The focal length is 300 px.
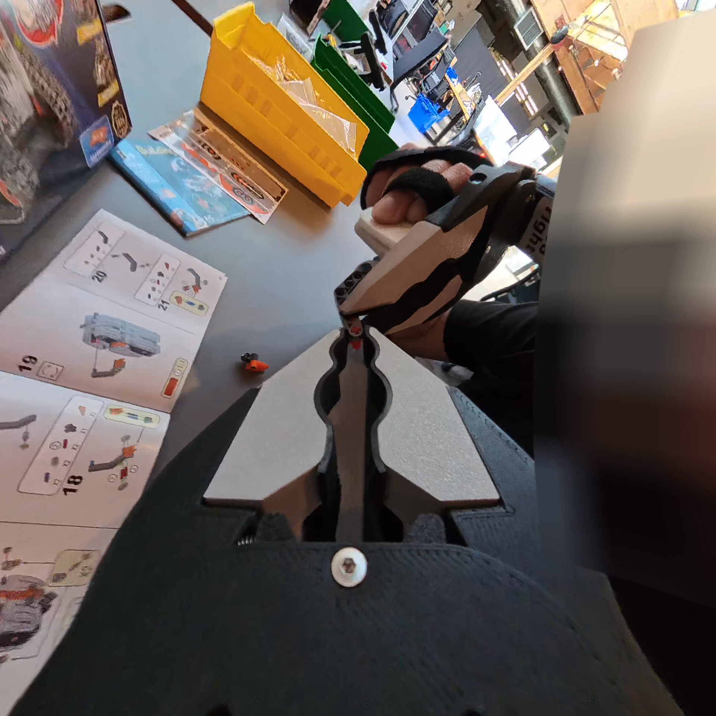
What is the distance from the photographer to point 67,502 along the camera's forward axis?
190mm

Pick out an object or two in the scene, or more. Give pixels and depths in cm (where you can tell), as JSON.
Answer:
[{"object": "small red pin", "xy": [356, 345]}, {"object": "open booklet", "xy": [104, 329], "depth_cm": 25.0}, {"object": "green bin", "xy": [348, 77]}, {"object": "grey table", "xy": [271, 251], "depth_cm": 43.5}, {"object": "yellow bin", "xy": [279, 128], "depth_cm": 49.6}]

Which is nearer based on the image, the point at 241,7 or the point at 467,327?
the point at 467,327

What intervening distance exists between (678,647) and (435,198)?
0.317 meters

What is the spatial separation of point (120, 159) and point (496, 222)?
0.398 m

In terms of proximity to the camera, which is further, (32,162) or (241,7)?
(241,7)

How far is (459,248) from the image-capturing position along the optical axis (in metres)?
0.169

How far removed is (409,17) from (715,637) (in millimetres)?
4224

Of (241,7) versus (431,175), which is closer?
(431,175)

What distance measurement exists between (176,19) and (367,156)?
446 mm

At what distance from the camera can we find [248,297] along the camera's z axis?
1.223 ft

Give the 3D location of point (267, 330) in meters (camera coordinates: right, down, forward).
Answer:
(-0.111, -0.033, 0.370)

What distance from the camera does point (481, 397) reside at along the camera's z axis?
38.9 cm

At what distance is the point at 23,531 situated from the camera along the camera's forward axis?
176 millimetres

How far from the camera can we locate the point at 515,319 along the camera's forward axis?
1.287 feet

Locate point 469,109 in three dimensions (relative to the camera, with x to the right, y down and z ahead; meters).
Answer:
(1.696, -3.768, 4.561)

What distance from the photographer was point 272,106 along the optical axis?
0.471m

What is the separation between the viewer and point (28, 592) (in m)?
0.172
